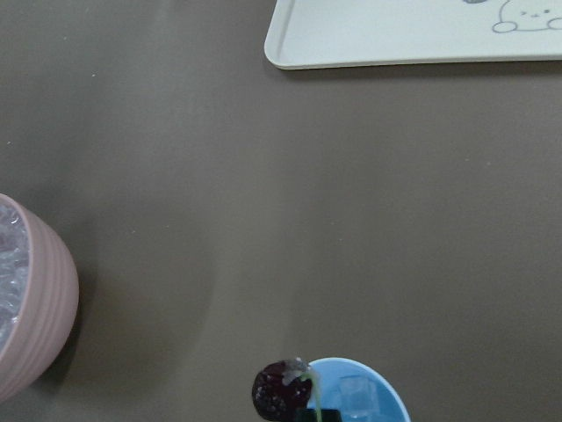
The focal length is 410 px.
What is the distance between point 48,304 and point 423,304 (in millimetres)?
297

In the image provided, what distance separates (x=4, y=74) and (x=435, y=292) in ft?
2.274

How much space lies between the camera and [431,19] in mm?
381

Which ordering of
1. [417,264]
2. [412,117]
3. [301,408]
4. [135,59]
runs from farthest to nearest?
1. [135,59]
2. [412,117]
3. [417,264]
4. [301,408]

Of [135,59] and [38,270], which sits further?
[135,59]

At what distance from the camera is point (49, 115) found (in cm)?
54.7

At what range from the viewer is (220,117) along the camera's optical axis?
43.5 centimetres

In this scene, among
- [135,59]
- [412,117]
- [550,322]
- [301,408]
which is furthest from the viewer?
[135,59]

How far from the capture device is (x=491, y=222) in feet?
0.985

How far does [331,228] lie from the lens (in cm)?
34.4

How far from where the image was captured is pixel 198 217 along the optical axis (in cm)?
39.8

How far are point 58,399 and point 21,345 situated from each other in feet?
0.323

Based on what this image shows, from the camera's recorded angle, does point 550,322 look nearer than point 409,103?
Yes

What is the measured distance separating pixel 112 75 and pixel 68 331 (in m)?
0.330

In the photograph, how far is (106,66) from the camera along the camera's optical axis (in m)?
0.541

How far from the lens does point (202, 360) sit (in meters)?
0.342

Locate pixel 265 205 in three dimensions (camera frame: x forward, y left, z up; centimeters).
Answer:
(37.5, 1.5, 0.4)

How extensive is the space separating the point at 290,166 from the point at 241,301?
0.131 m

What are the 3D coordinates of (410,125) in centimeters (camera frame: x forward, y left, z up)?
(35.2, -11.1, 7.3)

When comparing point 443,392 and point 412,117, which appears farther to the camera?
point 412,117

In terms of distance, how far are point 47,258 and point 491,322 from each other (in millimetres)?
346

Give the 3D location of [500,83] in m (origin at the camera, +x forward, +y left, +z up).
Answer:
(0.337, -0.182, 0.105)

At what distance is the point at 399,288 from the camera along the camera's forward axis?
307 millimetres
